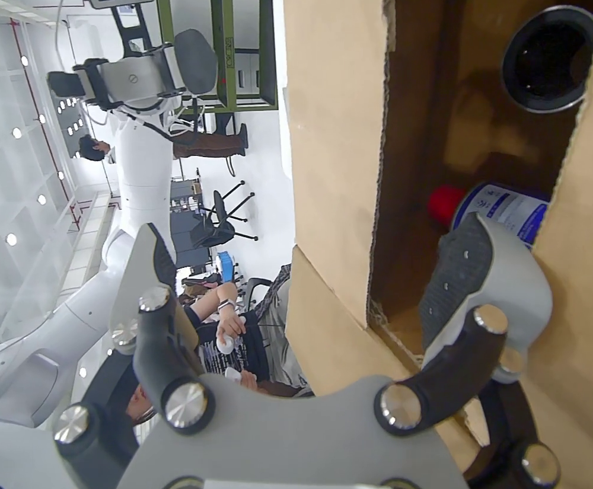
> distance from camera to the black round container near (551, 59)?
0.142 m
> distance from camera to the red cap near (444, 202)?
0.230 m
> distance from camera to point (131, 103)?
0.322 m
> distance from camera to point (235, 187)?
3.537 m
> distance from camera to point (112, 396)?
0.076 m
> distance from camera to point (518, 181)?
0.200 m
